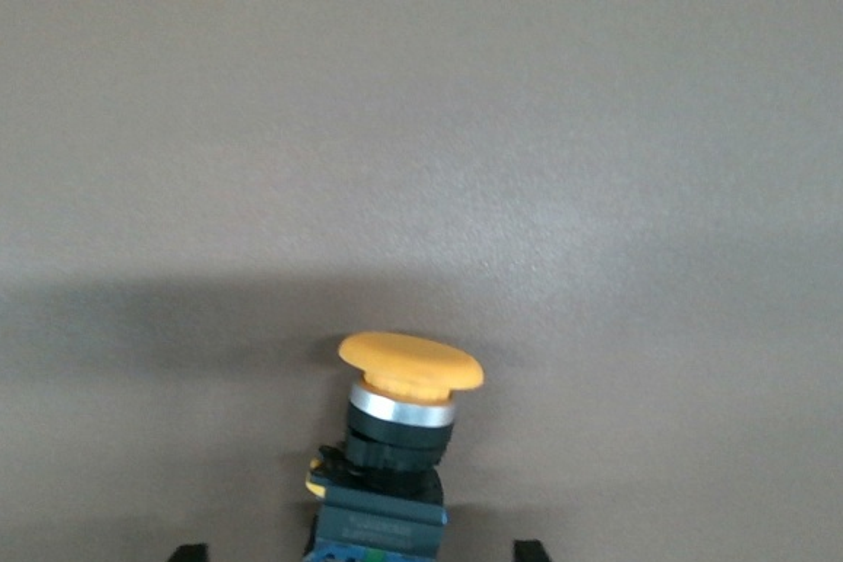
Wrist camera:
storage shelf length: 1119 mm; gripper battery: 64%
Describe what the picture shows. A push button switch with a yellow mushroom-shaped cap lies on a plain grey surface, with two dark gripper tips at the bottom edge.
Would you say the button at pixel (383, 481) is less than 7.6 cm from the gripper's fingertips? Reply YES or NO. YES
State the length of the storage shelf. The storage shelf is 1119 mm long.
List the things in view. push button switch, gripper tips, grey surface
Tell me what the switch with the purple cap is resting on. The cap is yellow, not purple; it's on a grey surface.
